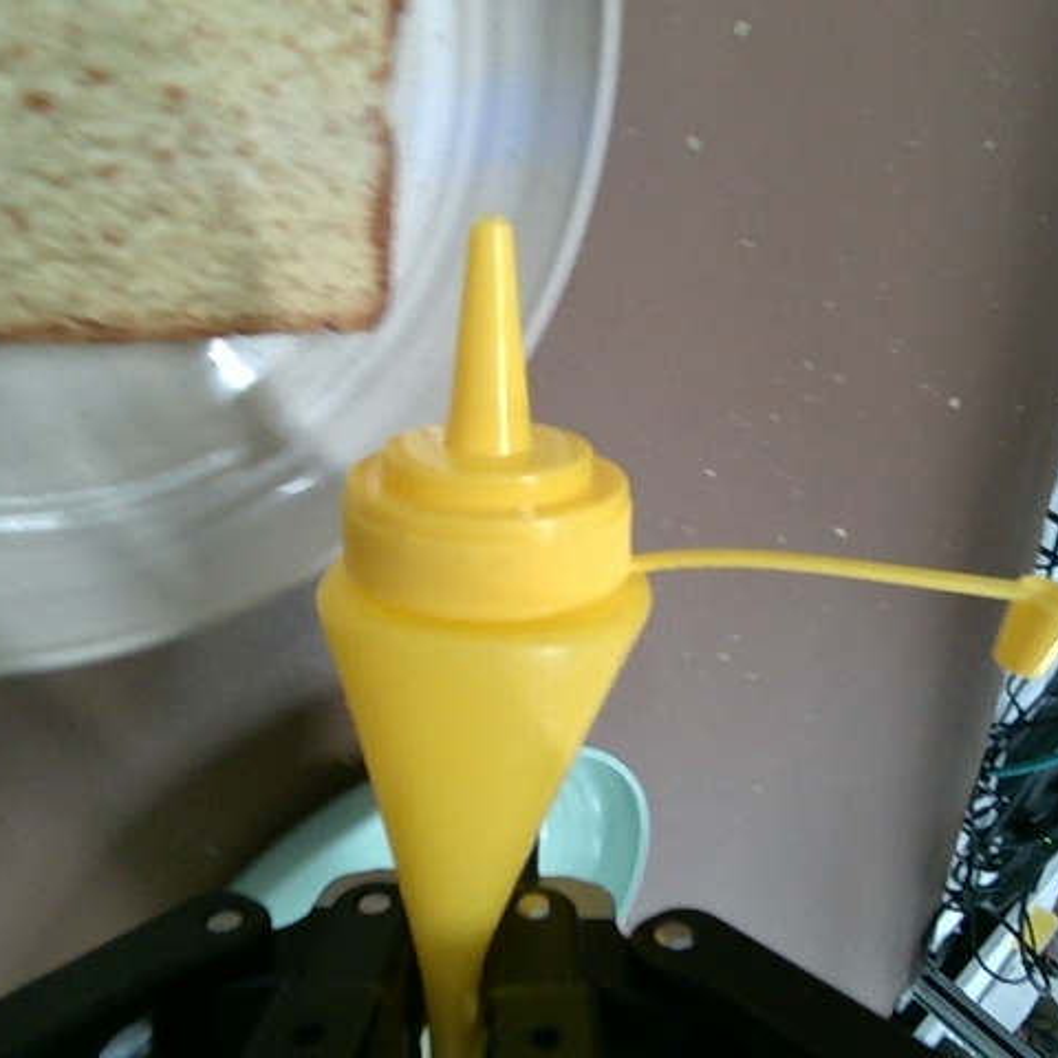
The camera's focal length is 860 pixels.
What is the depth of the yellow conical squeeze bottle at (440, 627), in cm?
10.5
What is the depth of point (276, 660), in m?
0.21
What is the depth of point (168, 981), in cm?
9.9
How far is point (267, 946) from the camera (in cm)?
10.9
